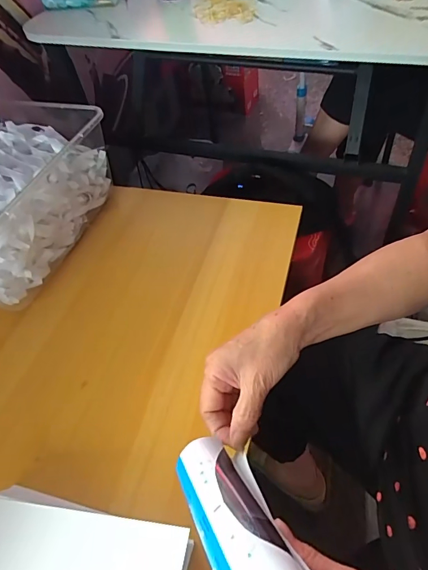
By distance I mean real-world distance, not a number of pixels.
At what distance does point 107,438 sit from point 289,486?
489mm

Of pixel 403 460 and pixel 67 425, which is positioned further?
pixel 67 425

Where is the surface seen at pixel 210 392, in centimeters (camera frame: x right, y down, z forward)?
(0.0, 9.0, 33.7)

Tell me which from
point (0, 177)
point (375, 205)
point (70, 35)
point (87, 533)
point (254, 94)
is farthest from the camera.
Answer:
point (254, 94)

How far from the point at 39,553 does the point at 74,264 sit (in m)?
0.341

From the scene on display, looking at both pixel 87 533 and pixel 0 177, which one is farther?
pixel 0 177

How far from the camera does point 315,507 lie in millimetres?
848

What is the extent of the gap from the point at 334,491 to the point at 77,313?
0.690 meters

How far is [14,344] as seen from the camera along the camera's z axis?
508mm

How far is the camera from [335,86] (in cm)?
97.7

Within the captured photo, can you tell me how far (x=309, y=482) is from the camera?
2.503 feet

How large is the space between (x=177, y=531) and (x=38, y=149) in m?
0.513

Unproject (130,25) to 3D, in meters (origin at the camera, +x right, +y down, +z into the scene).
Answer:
(-0.145, -0.467, 0.669)

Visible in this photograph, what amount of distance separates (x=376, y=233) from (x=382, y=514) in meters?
1.167

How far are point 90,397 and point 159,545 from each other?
0.183m

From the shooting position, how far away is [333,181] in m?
0.739

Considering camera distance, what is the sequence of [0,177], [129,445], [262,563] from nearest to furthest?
1. [262,563]
2. [129,445]
3. [0,177]

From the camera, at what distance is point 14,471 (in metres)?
0.428

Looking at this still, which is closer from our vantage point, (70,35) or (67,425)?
(67,425)

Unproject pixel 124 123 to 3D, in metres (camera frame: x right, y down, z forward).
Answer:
(-0.317, -0.594, 1.396)

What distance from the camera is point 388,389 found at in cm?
47.1

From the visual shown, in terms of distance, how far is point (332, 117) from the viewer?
97.7cm

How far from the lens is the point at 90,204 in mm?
605
